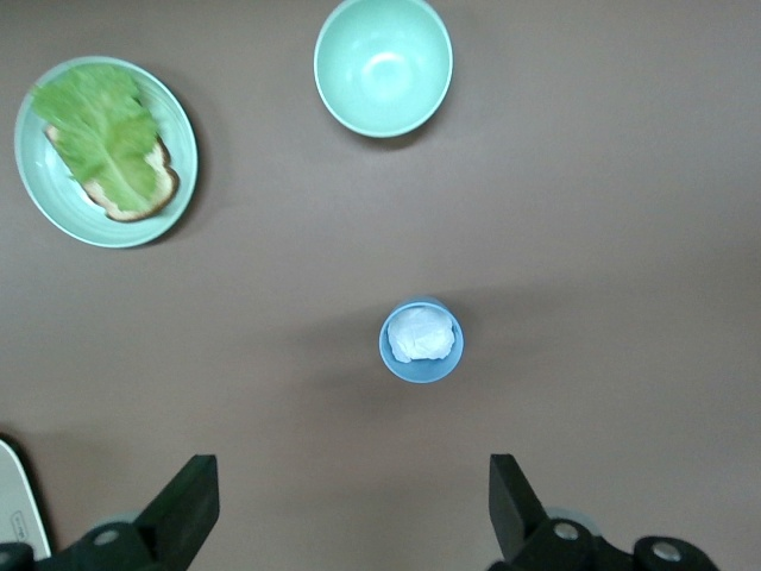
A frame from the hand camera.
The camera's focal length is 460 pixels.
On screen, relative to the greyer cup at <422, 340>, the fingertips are lower.
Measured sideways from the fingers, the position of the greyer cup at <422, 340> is 0.049 meters to the right.
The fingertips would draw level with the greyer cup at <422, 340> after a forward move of 0.311 meters.
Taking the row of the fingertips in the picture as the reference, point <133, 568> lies below it.
